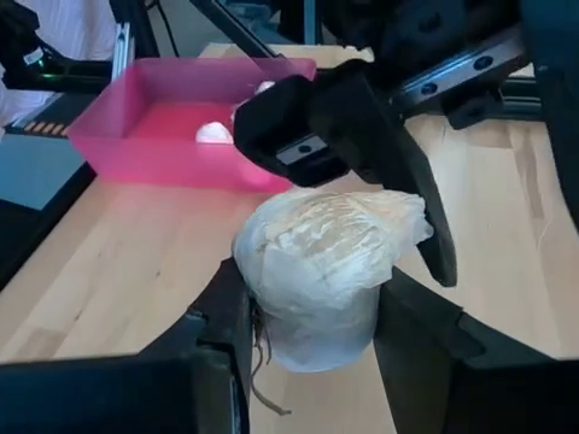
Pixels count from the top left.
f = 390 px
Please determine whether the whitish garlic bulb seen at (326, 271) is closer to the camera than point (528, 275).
yes

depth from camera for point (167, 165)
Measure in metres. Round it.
The depth is 0.42 m.

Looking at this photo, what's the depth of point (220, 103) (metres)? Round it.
It's 0.55 m away.

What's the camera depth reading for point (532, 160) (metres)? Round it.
It's about 0.43 m away.

